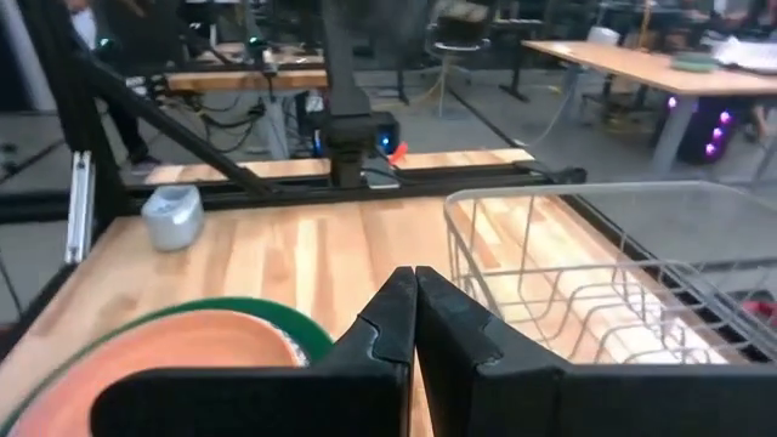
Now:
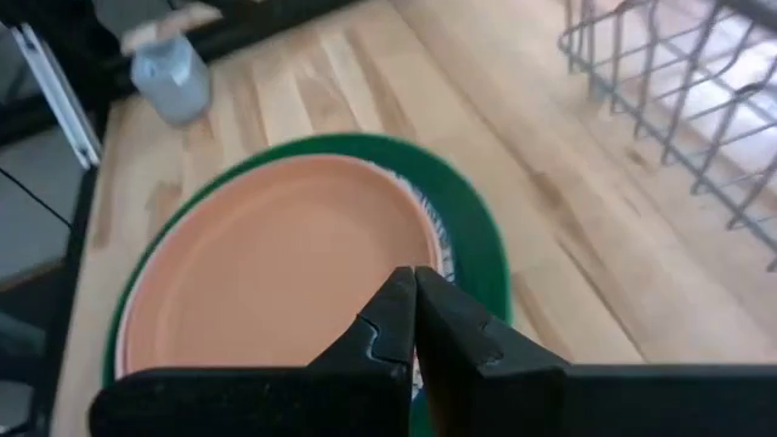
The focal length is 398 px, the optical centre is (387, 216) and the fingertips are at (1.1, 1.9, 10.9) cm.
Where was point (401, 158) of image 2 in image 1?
[305, 333]
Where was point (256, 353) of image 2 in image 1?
out of view
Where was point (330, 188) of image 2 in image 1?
[240, 341]
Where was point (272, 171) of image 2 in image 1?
[205, 317]
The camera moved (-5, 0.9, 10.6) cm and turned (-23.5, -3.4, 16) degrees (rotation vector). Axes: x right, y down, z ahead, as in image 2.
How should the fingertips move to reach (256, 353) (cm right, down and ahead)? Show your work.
Same point in image 1: out of view, so can't triangulate
Estimated depth ≈ 23.8 cm
Right of the camera = (x − centre x) × depth ÷ focal length = (256 − 387) × 23.8 ÷ 398 = -7.8 cm
Down from the camera = (y − centre y) × depth ÷ focal length = (353 − 216) × 23.8 ÷ 398 = 8.2 cm
Offset = (right, down, depth) − fingertips = (-7.8, 8.2, 23.8) − (1.1, 1.9, 10.9) = (-8.9, 6.3, 12.9) cm
Would the fingertips close on that exact spot? no
